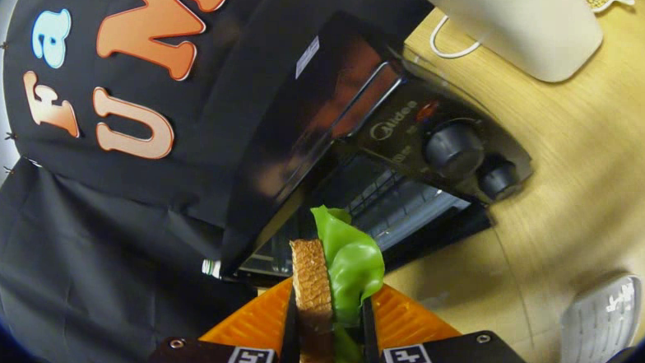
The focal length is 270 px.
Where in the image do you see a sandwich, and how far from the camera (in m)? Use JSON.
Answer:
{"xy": [331, 282], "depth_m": 0.116}

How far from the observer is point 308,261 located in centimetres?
12.4

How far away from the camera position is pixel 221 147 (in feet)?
2.37

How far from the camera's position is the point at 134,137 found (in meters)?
0.66

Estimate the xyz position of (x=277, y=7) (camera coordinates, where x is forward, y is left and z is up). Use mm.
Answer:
(411, 89, 380)

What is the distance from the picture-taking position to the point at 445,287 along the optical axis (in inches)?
8.77

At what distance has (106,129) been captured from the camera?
0.61 m

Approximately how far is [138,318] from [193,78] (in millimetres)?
937

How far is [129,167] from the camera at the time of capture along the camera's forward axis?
752 mm

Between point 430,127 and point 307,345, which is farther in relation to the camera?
point 430,127

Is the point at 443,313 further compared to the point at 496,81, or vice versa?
the point at 496,81

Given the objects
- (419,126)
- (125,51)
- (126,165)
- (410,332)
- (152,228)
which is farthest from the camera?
(152,228)

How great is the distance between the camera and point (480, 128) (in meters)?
0.13

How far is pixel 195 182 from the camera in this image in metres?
0.85

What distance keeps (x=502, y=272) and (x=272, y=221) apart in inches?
7.77

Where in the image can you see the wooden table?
[614, 142]

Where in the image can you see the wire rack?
(384, 200)

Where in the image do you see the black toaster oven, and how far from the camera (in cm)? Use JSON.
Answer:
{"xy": [359, 142], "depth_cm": 13.0}

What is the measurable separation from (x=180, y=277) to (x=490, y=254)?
3.273 ft

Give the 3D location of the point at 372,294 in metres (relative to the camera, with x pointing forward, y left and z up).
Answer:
(0.112, -0.022, -0.059)

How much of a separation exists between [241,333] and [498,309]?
0.698ft
